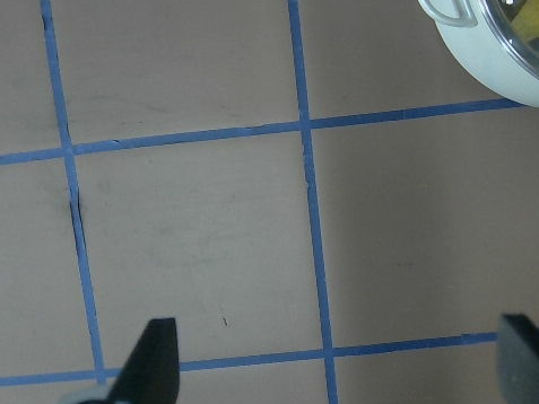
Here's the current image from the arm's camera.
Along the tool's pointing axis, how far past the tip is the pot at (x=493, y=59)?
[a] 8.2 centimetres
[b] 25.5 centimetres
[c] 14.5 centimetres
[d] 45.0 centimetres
[b] 25.5 centimetres
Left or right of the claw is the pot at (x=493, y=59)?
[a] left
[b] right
[b] right
